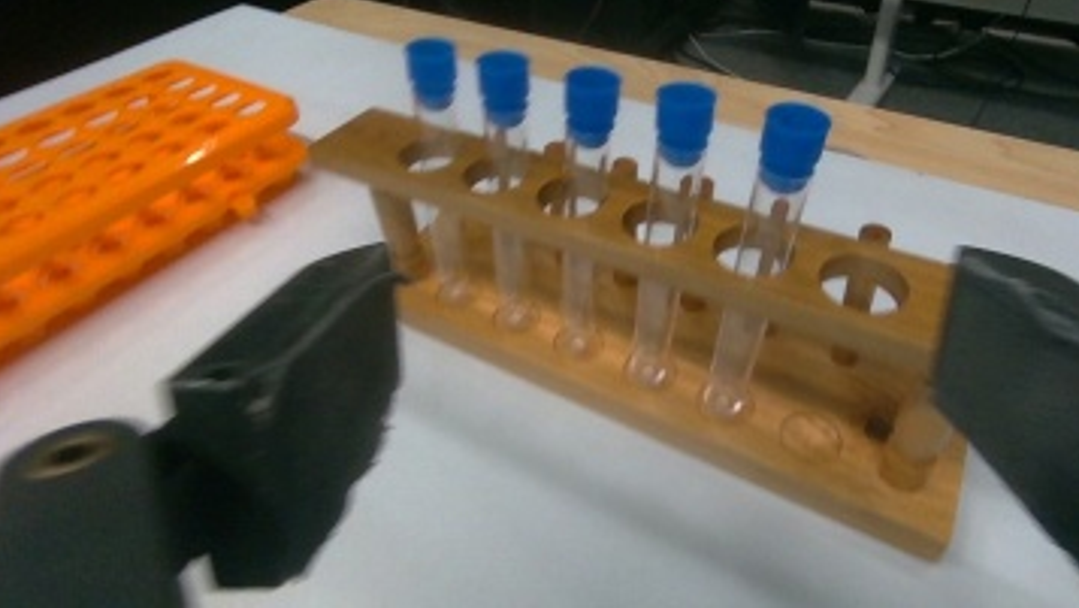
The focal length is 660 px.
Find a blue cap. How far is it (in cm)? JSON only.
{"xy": [500, 65], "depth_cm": 19.5}
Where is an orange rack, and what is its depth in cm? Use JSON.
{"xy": [119, 176], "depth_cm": 30.8}
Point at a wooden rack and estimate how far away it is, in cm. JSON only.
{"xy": [844, 440], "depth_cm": 21.7}
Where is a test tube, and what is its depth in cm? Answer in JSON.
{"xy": [796, 131], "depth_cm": 15.4}
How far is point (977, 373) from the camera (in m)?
0.083
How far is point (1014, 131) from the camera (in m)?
1.539
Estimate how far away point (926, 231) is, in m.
0.318
